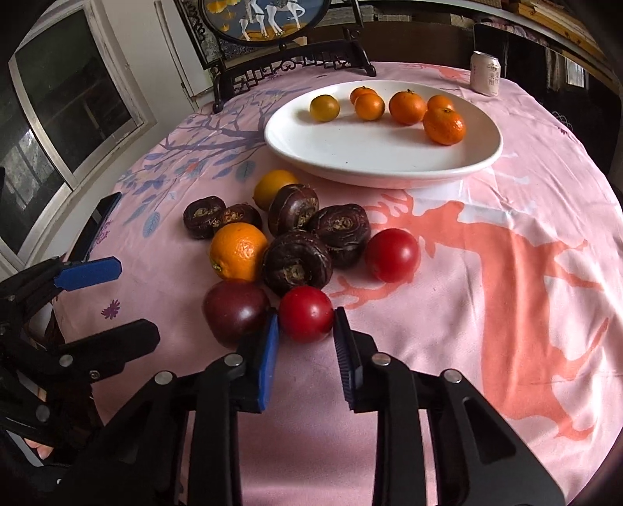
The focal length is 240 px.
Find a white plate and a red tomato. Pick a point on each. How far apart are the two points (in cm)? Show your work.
White plate: at (381, 153), depth ≈ 20.7 cm
Red tomato: at (392, 255), depth ≈ 12.4 cm
Difference in the image plane ≈ 10.0 cm
Depth difference = 20.7 - 12.4 = 8.3 cm
Straight-line distance = √(difference in the image plane² + depth difference²) = √(10.0² + 8.3²) = 13.0 cm
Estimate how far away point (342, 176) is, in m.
0.163
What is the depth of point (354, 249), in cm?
13.9
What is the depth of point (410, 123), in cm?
22.4
